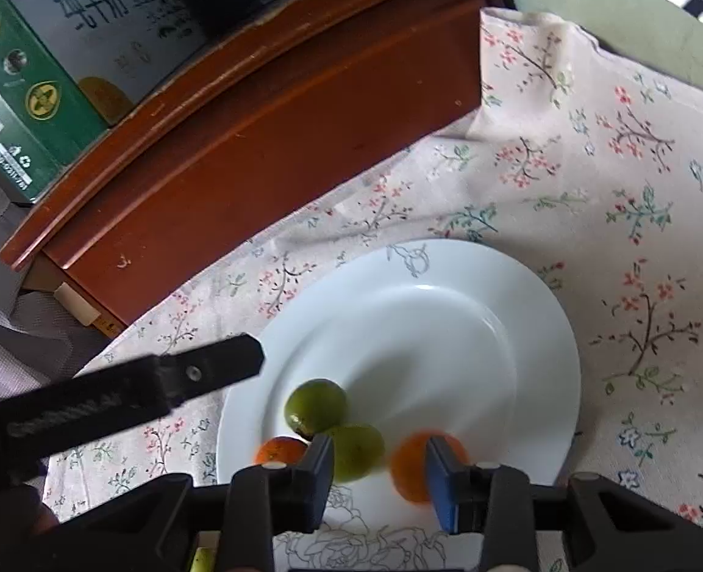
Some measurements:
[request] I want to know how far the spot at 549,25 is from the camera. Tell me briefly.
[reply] About 23.3 cm.
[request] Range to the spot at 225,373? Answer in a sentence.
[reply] The spot at 225,373 sits about 16.3 cm away.
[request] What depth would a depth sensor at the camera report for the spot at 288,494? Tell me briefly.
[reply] Estimated at 9.3 cm.
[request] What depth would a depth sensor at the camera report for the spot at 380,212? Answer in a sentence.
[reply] It's about 34.2 cm away.
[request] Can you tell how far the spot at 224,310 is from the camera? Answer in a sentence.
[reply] It's about 35.7 cm away.
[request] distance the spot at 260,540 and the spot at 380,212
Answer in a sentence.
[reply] It's about 29.6 cm.
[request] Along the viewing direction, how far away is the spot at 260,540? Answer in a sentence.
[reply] It's 6.4 cm away.
